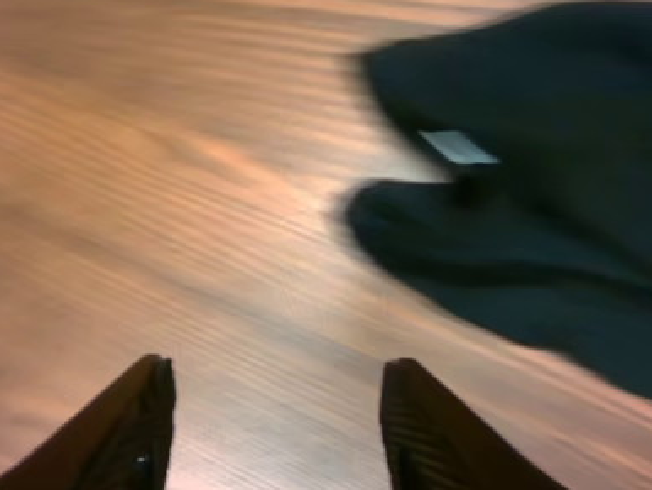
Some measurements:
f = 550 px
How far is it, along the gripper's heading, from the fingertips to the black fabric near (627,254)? 135 mm
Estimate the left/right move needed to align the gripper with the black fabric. 154 mm right
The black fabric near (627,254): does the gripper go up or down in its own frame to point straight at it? down
